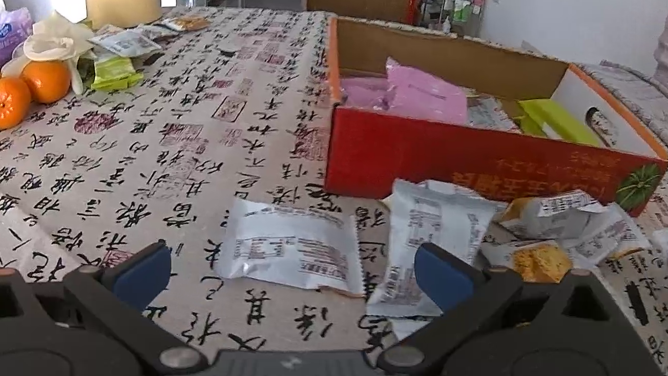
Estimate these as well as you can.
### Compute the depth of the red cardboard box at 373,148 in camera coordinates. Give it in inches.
It's 9.5 inches away.

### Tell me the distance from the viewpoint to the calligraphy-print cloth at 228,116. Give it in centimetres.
It's about 35.1 centimetres away.

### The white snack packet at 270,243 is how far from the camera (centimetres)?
20.8 centimetres from the camera.

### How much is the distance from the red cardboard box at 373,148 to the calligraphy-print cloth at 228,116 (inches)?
About 6.3 inches apart.

